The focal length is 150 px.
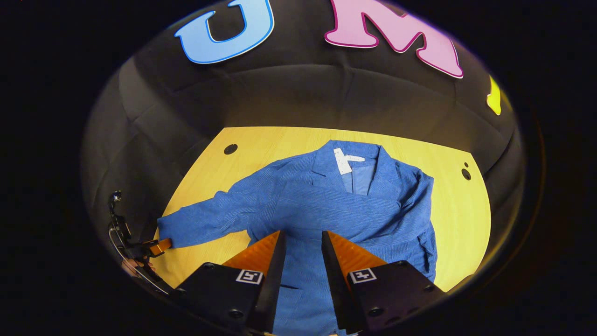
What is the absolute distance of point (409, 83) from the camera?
24.1cm

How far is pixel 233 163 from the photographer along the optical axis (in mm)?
448

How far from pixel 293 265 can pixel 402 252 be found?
22.0cm

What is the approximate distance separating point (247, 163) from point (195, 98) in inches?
15.00

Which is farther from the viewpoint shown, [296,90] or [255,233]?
[296,90]

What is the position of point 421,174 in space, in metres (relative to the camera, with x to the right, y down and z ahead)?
(0.326, 0.010, 0.307)

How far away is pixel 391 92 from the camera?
291 mm

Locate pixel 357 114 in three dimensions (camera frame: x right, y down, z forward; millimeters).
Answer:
(176, -199, 405)

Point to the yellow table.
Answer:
(462, 209)

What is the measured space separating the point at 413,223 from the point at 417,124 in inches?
14.36

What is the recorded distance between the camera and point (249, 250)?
100 mm

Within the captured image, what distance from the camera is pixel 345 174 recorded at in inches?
14.79

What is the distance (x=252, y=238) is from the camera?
0.28 m

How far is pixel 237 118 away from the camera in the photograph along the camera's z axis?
1.728 ft

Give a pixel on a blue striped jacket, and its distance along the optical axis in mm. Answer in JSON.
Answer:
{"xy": [335, 209], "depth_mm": 311}

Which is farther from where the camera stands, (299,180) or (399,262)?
(299,180)

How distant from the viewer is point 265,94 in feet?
1.29

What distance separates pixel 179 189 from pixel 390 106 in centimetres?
74.7

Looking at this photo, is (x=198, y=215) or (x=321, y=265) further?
(x=198, y=215)
